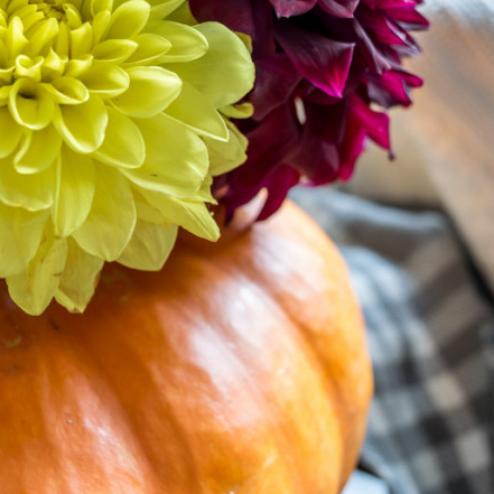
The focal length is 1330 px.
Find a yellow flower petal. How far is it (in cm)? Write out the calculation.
Pixel: (73, 192)
Endpoints: (65, 236), (78, 154)
Size in pixels = sqrt((78 - 65)^2 + (236 - 154)^2) = 83 px
Physical size ≈ 2.3 cm
Depth = focal length * physical size / size in pixels = 1330 * 2.3 / 83 = 36.9 cm
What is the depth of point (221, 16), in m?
0.397
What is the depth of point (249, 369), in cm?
45.4
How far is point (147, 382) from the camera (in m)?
0.431
